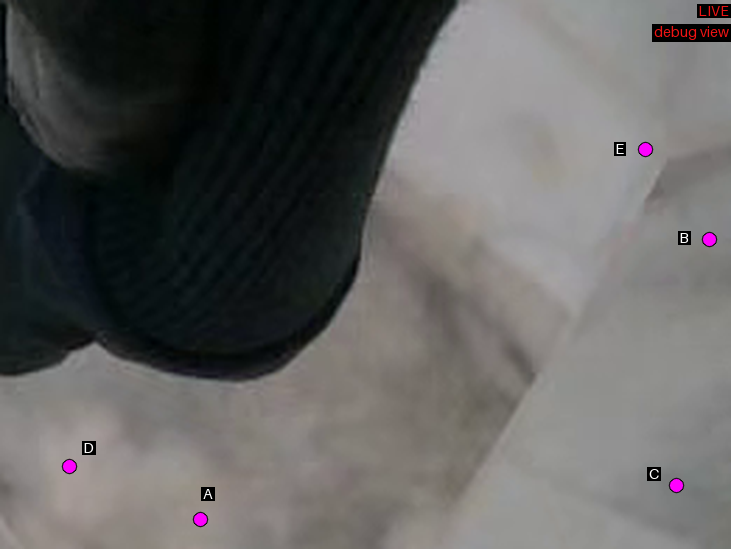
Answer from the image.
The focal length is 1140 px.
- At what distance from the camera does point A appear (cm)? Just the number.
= 66.1
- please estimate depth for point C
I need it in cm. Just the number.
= 69.9
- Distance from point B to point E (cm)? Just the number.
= 6.3
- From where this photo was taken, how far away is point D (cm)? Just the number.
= 64.6
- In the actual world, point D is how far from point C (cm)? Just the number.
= 35.3
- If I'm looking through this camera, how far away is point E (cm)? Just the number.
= 67.1
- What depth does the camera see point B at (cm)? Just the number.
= 67.9
